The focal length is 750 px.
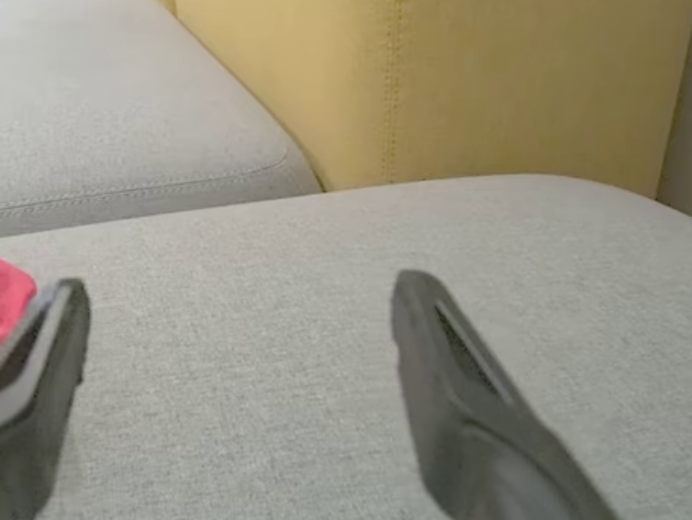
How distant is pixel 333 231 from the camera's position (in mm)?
458

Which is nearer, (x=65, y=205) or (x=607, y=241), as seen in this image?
(x=607, y=241)

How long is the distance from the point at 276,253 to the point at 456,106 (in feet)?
0.932

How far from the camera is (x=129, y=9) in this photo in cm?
127.2

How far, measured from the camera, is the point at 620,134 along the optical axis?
712 mm

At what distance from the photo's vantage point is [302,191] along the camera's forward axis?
71.0 centimetres

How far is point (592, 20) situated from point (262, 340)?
0.453m

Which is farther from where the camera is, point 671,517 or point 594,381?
point 594,381

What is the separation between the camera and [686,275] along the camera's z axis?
1.393 ft

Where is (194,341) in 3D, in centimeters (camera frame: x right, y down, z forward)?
(-7.0, 3.8, 33.8)

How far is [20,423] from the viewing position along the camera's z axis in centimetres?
8.0

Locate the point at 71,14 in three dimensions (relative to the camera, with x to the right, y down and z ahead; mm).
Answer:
(-468, -422, 1217)

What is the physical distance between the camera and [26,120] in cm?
69.4

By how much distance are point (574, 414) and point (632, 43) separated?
46.2 centimetres

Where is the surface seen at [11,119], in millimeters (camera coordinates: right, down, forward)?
(-328, -139, 693)

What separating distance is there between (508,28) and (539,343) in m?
0.355

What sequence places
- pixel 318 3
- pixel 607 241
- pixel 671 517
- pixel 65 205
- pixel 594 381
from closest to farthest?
pixel 671 517, pixel 594 381, pixel 607 241, pixel 65 205, pixel 318 3

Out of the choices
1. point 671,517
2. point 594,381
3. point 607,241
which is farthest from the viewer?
point 607,241

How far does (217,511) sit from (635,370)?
0.190 m

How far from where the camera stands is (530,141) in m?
0.679

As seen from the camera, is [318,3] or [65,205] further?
[318,3]

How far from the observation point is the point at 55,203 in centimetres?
60.6

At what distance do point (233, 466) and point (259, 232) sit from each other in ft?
0.669
